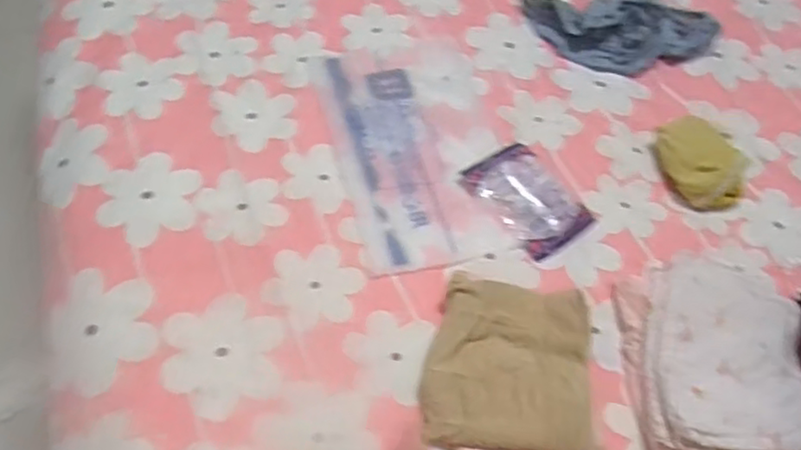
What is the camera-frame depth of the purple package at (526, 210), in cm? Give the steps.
Opposite edges: (485, 157), (569, 242)
True size parallel to the image plane ≈ 11.0 cm
Size in pixels = √((569 − 485)² + (242 − 157)²) = 120 px
Focal length ≈ 690 px
Distance from the camera = focal length × true size / size in pixels = 690 × 11.0 / 120 = 63.2 cm
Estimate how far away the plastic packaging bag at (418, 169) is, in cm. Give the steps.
Opposite edges: (390, 53), (451, 264)
True size parallel to the image plane ≈ 21.2 cm
Size in pixels = √((451 − 390)² + (264 − 53)²) = 220 px
Distance from the camera = focal length × true size / size in pixels = 690 × 21.2 / 220 = 66.5 cm
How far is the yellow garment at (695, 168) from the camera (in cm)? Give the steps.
Opposite edges: (657, 162), (749, 162)
True size parallel to the image plane ≈ 8.8 cm
Size in pixels = 749 − 657 = 92 px
Distance from the camera = focal length × true size / size in pixels = 690 × 8.8 / 92 = 66.0 cm
